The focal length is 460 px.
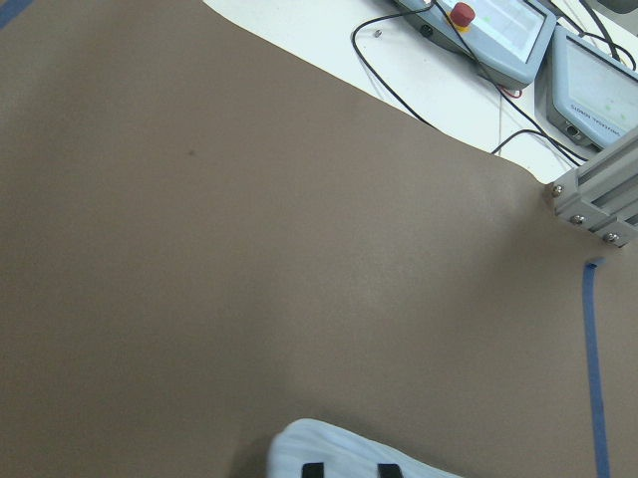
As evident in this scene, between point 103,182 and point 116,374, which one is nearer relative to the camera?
point 116,374

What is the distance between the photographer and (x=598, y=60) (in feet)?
2.352

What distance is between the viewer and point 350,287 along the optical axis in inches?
9.91

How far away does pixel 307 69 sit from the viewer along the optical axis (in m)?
0.323

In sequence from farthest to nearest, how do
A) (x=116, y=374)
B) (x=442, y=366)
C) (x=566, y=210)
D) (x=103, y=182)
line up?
(x=566, y=210), (x=442, y=366), (x=103, y=182), (x=116, y=374)

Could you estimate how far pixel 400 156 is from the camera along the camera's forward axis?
1.040 ft

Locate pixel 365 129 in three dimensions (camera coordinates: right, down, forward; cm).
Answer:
(3.1, -7.6, 31.6)

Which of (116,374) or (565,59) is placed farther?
(565,59)

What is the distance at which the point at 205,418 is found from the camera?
19.3cm

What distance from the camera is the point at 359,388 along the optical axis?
0.226 metres

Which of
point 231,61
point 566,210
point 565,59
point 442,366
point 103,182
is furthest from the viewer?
point 565,59

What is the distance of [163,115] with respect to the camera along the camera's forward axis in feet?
0.845

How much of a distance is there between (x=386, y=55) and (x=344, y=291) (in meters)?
0.401

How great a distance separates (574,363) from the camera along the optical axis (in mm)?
288

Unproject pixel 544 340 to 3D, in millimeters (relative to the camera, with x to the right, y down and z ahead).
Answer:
(140, 61, 288)

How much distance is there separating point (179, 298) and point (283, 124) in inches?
5.18

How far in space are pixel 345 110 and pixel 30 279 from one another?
8.44 inches

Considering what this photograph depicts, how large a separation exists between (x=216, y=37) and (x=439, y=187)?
178mm

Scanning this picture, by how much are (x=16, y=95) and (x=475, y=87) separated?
0.523 meters

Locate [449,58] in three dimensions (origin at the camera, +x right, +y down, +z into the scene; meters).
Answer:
(0.169, -0.240, 0.605)

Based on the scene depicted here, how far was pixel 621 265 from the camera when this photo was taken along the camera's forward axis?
13.93 inches

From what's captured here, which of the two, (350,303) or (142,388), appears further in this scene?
(350,303)

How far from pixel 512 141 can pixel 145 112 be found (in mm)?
465
